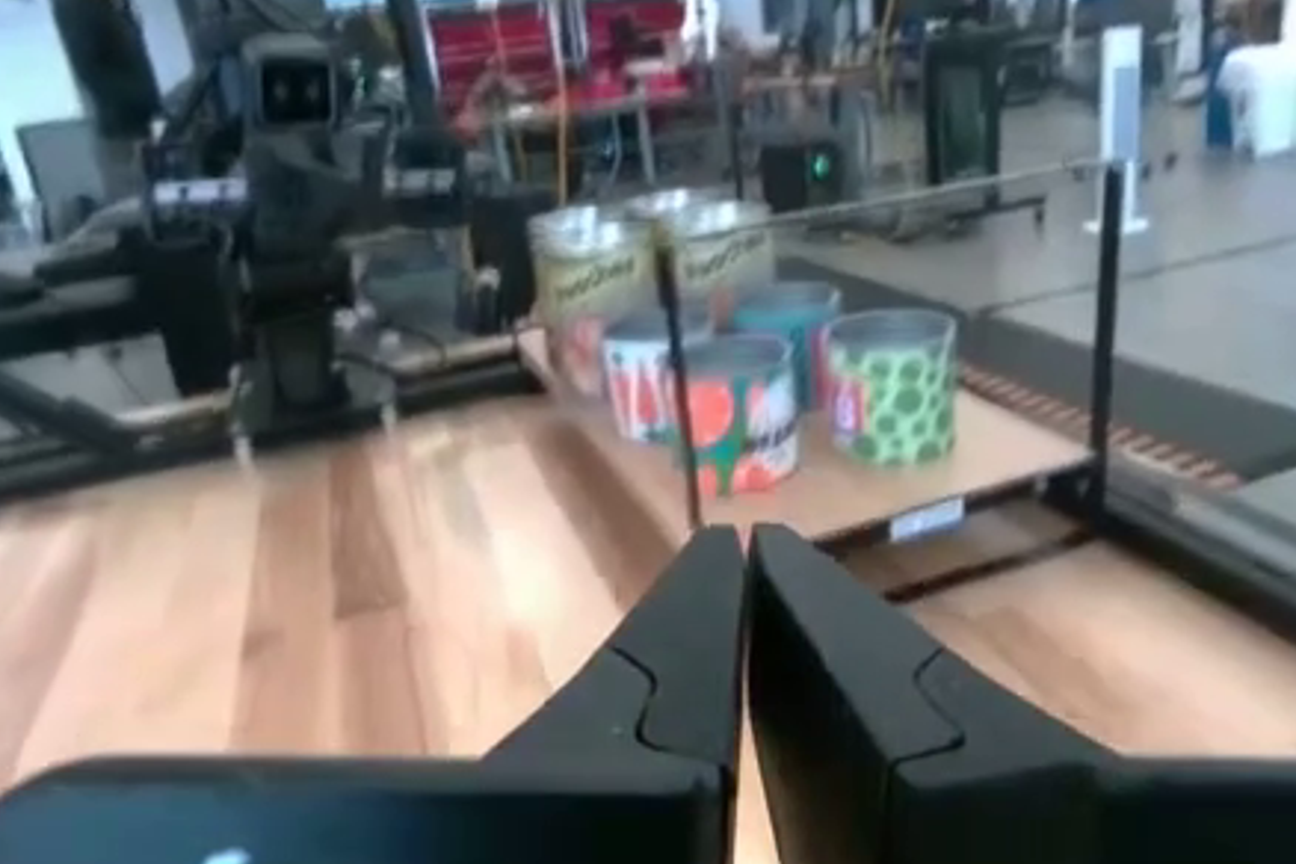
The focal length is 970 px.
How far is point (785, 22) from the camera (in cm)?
473.3
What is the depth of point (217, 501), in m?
0.638
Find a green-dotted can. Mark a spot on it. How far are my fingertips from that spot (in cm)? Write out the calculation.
Where the fingertips would meet: at (745, 570), depth ≈ 10.9 cm
Green-dotted can: at (886, 344), depth ≈ 45.9 cm
Forward = object depth − fingertip depth = 45.9 − 10.9 = 35.0 cm
Right of the fingertips ≈ 10.1 cm
Down from the fingertips ≈ -4.8 cm
Distance = √(forward² + right² + down²) = √(35.0² + 10.1² + (-4.8)²) = 36.7 cm
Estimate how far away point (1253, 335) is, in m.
3.227
